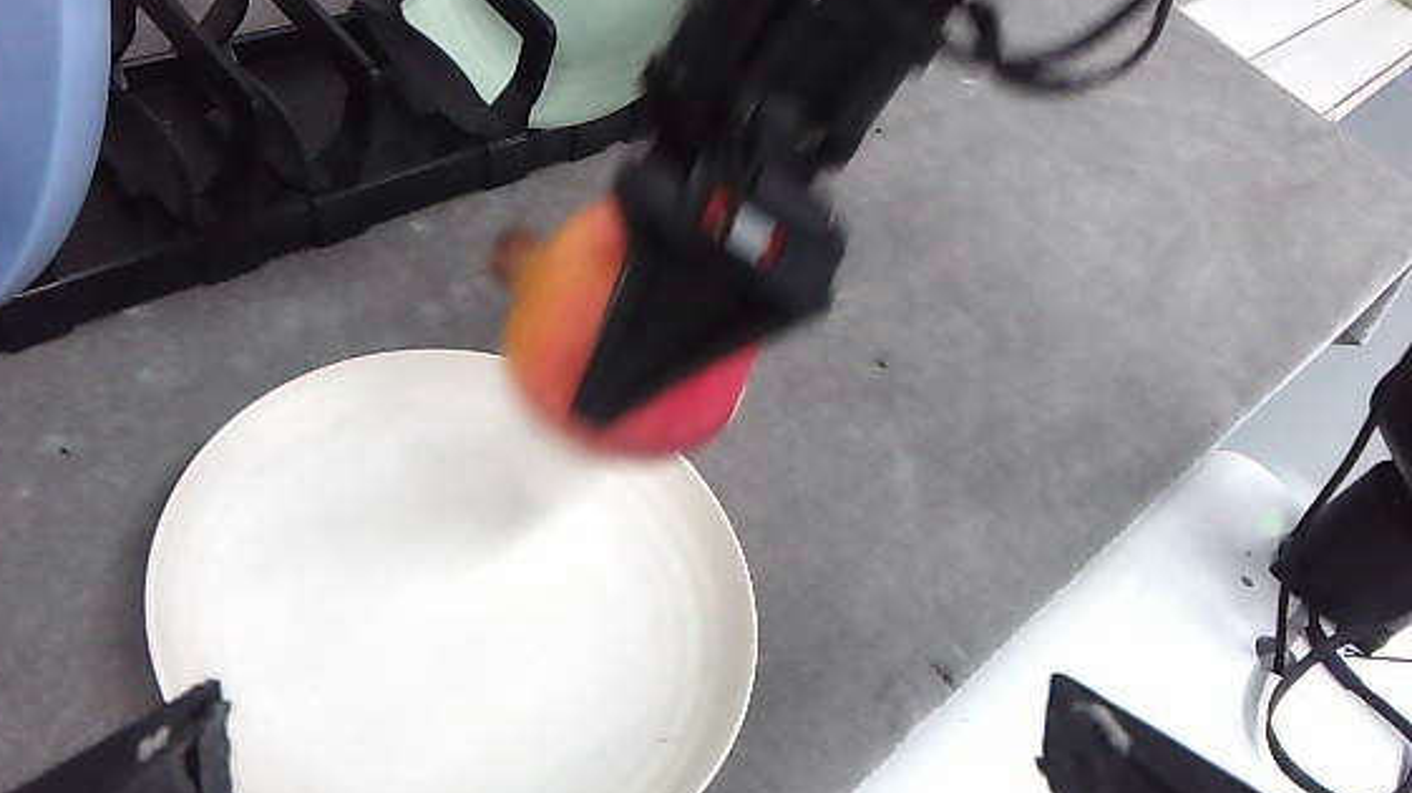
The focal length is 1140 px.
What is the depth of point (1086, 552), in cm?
51.0
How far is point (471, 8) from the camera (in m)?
0.55
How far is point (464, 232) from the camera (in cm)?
52.1
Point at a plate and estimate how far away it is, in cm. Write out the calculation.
Location: (474, 633)
Edge pixels: (179, 482), (710, 776)
Size in the image = √((710 - 179)² + (776 - 482)²) = 607 px
Physical size ≈ 20.1 cm
Distance = focal length × physical size / size in the image = 1140 × 20.1 / 607 = 37.7 cm
